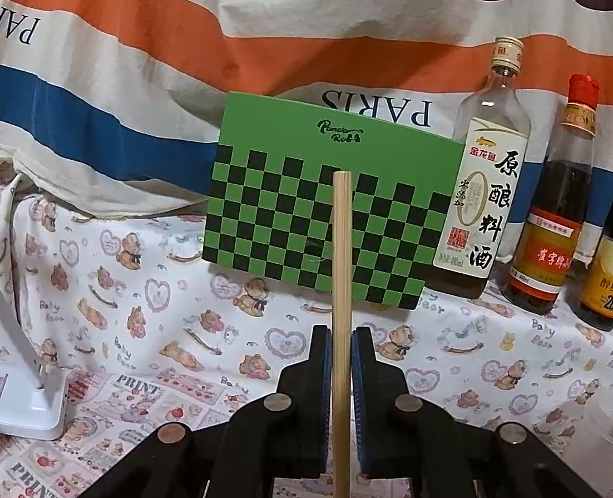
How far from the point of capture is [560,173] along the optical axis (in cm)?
26.0

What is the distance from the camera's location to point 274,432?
69mm

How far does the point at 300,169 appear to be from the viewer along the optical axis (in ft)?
0.76

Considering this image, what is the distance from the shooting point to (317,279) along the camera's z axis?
0.26m

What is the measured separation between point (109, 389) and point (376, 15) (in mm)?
447

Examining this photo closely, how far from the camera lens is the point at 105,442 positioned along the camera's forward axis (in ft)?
0.71

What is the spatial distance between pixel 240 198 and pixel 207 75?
0.14m

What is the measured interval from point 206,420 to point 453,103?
0.41m

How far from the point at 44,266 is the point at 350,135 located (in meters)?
0.37

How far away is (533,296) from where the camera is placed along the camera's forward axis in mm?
287

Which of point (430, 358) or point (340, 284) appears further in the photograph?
point (430, 358)

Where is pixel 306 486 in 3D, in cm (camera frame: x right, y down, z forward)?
(-0.4, 18.9, 22.5)

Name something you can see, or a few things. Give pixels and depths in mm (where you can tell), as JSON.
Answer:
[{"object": "translucent plastic cup", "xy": [602, 443]}, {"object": "wooden chopstick", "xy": [341, 253], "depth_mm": 111}, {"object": "white desk lamp", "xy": [6, 394]}, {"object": "green checkered box", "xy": [332, 204]}]

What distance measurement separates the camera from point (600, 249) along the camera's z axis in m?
0.28

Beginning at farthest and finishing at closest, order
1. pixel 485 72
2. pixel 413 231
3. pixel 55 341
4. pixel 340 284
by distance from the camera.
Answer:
pixel 55 341
pixel 485 72
pixel 413 231
pixel 340 284

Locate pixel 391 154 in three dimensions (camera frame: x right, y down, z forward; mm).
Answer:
(57, -64, 220)

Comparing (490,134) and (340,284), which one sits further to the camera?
(490,134)

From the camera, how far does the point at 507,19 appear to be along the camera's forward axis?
0.27m
